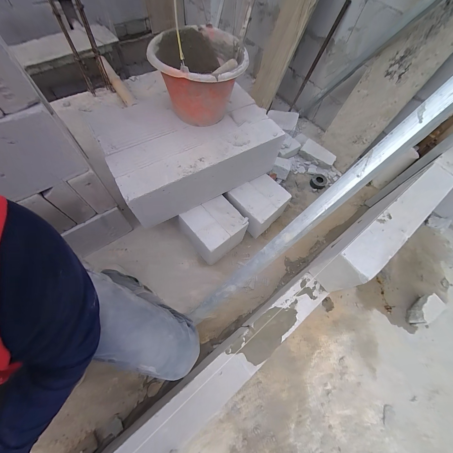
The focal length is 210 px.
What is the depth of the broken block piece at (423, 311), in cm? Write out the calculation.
Edges: (409, 324), (438, 296)
Physical size ≈ 17.1 cm
Size in the image = √((438 − 409)² + (324 − 296)²) = 40 px
Depth = focal length × physical size / size in the image = 210 × 17.1 / 40 = 89.8 cm
